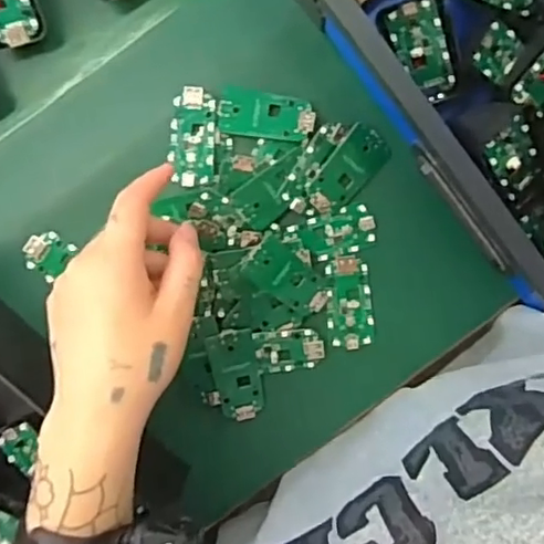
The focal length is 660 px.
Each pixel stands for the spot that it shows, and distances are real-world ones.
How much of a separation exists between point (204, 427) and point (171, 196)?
0.190 metres

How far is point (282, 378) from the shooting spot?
545 millimetres

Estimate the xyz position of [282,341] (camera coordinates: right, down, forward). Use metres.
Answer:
(0.008, 0.047, 0.460)

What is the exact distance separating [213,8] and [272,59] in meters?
0.052

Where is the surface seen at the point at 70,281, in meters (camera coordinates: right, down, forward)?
(-0.108, 0.004, 0.368)

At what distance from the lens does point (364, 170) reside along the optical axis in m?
0.447

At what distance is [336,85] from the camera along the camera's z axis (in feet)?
1.554

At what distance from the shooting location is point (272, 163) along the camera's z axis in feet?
1.445

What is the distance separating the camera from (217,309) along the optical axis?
45.6 centimetres

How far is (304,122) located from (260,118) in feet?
0.100

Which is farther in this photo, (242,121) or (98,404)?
(242,121)

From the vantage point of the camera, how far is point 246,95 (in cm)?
44.3

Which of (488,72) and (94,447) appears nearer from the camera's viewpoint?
(94,447)

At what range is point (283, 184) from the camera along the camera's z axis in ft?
1.449

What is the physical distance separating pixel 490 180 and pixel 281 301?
158 mm

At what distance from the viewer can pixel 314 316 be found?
0.460 metres

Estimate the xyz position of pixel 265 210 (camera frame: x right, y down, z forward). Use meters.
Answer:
(-0.003, -0.042, 0.444)

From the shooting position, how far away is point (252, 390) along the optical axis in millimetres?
465

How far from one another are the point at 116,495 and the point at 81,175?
227mm

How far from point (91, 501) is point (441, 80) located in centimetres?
32.1
